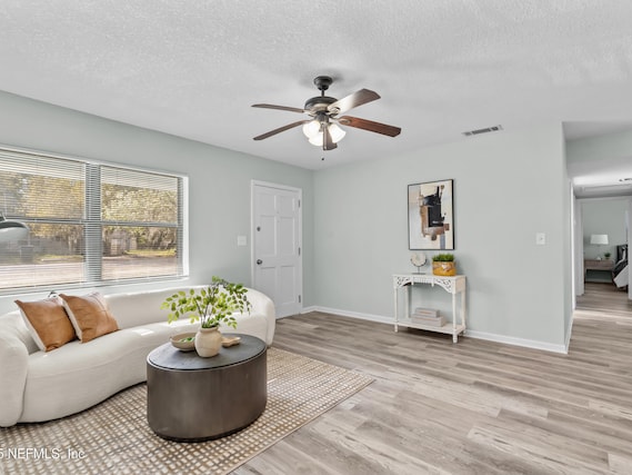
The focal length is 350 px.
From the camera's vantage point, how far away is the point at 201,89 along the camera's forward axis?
2900 mm

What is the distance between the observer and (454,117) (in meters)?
3.57

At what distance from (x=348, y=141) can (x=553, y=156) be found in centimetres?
227

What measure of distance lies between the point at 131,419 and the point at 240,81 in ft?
8.43

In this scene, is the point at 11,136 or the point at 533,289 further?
the point at 533,289

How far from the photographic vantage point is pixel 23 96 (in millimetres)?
3031

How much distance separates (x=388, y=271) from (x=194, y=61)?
370 cm

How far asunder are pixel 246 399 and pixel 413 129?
3.23 metres

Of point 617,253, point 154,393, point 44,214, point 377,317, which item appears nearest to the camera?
point 154,393

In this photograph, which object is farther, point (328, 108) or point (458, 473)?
point (328, 108)

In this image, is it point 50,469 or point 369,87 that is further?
point 369,87

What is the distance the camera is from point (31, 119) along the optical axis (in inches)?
122

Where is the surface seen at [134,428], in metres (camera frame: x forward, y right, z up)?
(2.25, -1.16, -1.23)

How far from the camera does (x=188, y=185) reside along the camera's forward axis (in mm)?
4263

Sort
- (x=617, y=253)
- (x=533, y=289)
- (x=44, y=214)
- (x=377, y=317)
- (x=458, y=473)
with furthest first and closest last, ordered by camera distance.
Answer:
(x=617, y=253)
(x=377, y=317)
(x=533, y=289)
(x=44, y=214)
(x=458, y=473)

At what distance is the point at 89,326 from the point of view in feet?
9.20

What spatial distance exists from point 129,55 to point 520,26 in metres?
2.49

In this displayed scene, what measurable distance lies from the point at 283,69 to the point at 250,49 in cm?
32

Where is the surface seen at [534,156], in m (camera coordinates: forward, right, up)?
(3.83, 2.42, 0.90)

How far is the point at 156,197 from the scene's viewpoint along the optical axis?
4.01 metres

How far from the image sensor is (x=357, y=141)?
4.40 m

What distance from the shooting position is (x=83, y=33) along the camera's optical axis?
83.7 inches

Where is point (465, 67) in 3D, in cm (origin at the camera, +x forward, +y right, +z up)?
(254, 110, 124)
